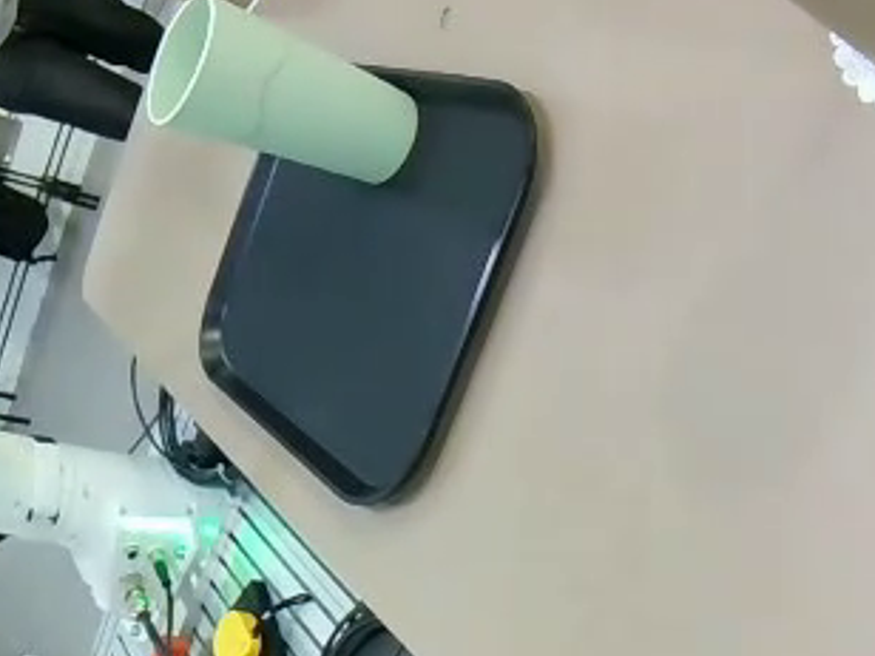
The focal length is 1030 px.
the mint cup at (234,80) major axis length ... 173 mm
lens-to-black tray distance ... 676 mm
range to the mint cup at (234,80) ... 569 mm
